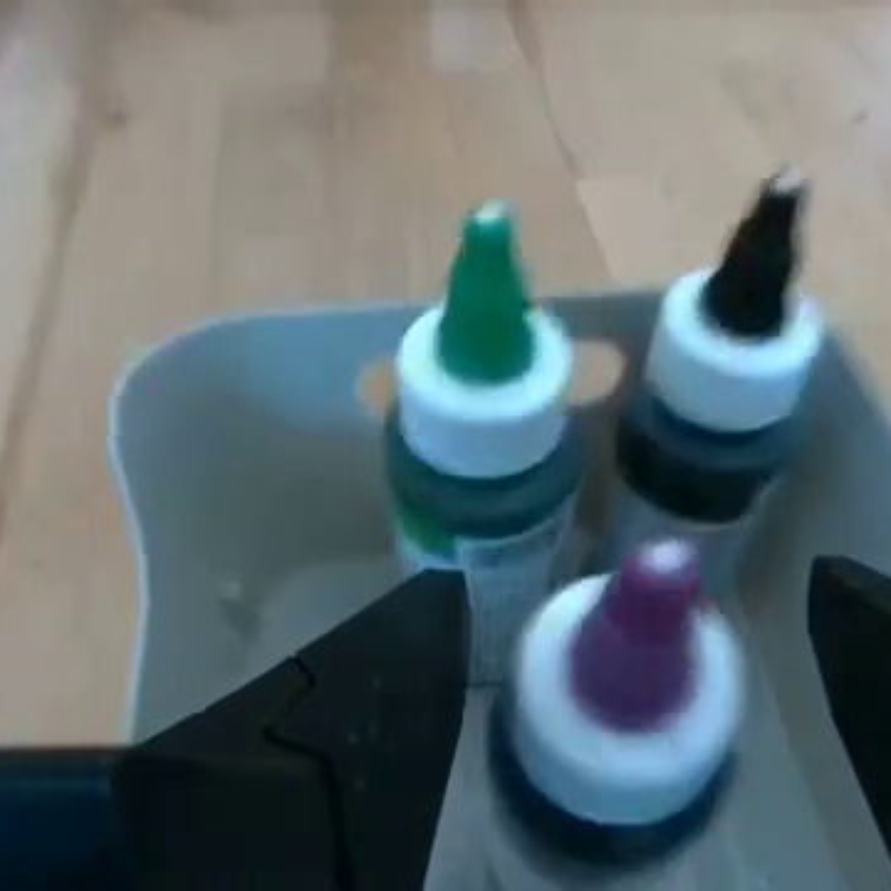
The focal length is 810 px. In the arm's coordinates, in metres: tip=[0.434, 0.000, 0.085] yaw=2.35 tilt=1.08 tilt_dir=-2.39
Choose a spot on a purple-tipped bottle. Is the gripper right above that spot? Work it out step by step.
Purple-tipped bottle: pixel (622, 681)
Spot straight below the gripper: (587, 806)
Gap right in the image ≈ -0.005 m (as if seen from straight overhead; perspective puts the point's pixel right of the landing spot)
Gap up in the image ≈ -0.019 m (as if seen from straight overhead; perspective puts the point's pixel above the landing spot)
Image right, in the arm's axes = (cos(yaw), sin(yaw)) = (cos(2.35), sin(2.35)) = (-0.703, 0.711)
Image up, in the arm's axes = (-sin(yaw), cos(yaw)) = (-0.711, -0.703)
Move = gap right × image right + gap up × image up = -0.005 × (-0.703, 0.711) + (-0.019) × (-0.711, -0.703) = (0.017, 0.010) m
Goal = tip + move = (0.434, 0.000) + (0.017, 0.010) = (0.451, 0.010) m
Distance to move = √(0.017² + 0.010²) = 0.01972 m
Lined up (within 0.02 m)? 0.01972 < 0.02, so yes
